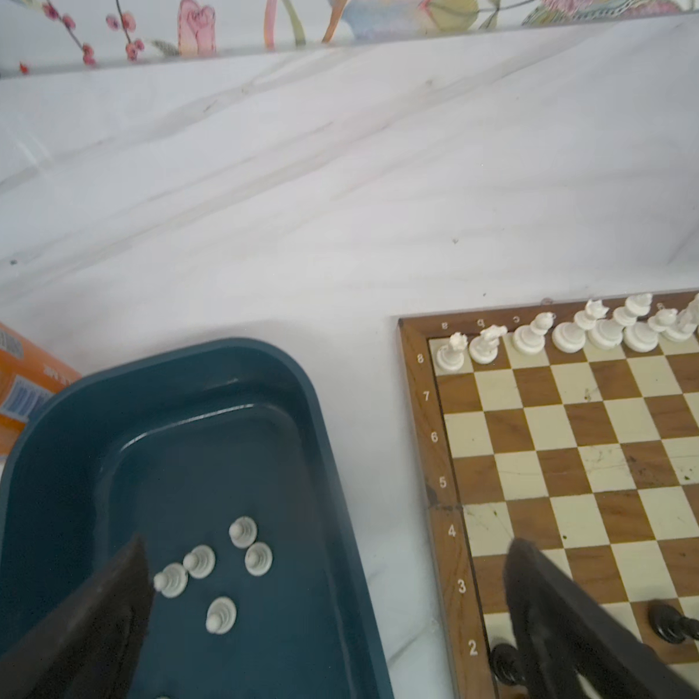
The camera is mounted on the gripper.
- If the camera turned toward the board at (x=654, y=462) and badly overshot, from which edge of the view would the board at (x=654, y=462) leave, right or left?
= left
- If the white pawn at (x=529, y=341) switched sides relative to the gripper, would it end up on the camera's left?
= yes
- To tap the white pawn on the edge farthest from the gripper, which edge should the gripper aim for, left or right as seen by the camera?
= right
